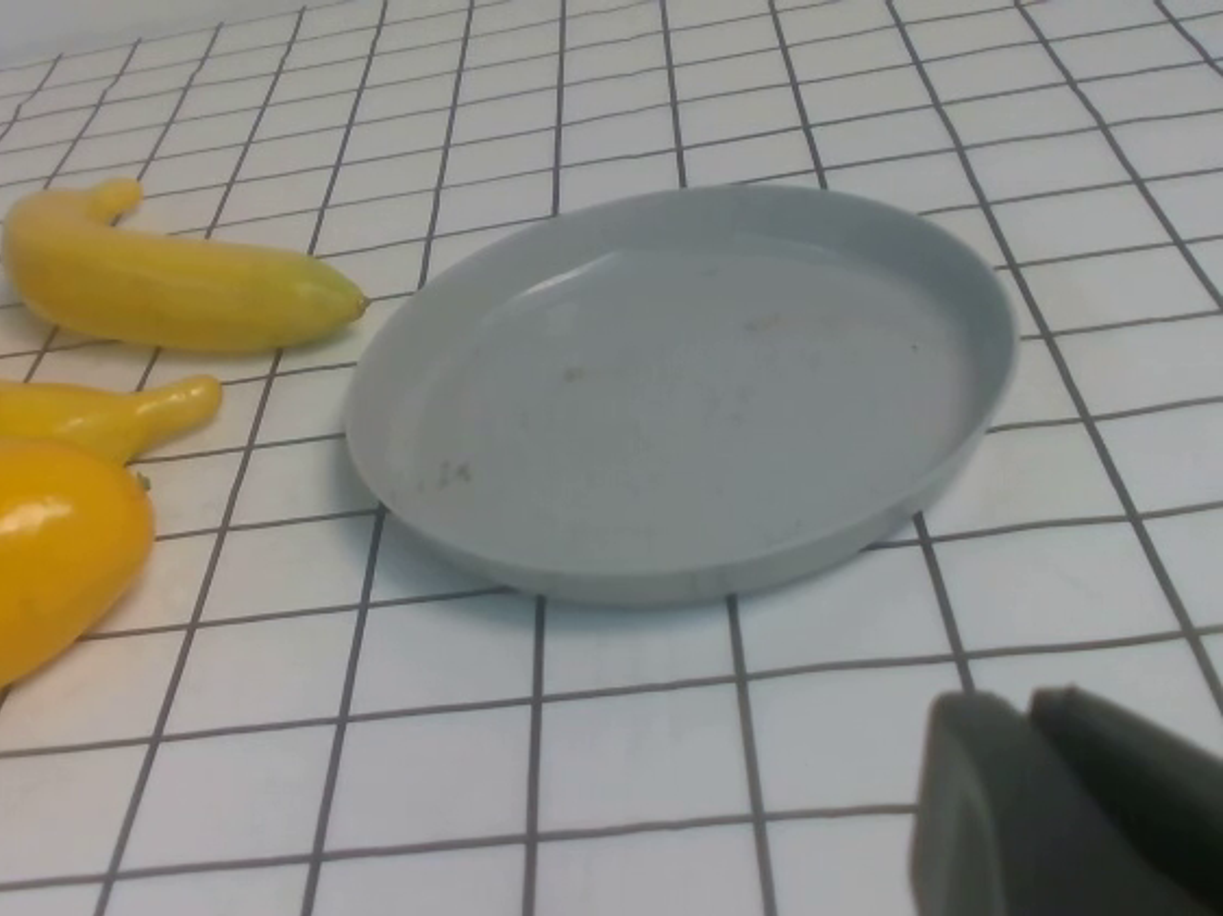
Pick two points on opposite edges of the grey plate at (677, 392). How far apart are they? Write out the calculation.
Physical size ≈ 18.3 cm
Edge pixels: (351, 454), (1014, 338)
Size in pixels = √((1014 − 351)² + (454 − 338)²) = 673 px
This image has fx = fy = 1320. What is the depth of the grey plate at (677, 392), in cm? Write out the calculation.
Distance = focal length × physical size ÷ size in pixels = 1320 × 18.3 ÷ 673 = 35.9 cm
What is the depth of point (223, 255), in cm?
44.6
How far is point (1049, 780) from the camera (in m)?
0.098
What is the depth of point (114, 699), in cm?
34.5
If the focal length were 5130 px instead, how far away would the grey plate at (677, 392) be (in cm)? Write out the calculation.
Distance = focal length × physical size ÷ size in pixels = 5130 × 18.3 ÷ 673 = 139.5 cm
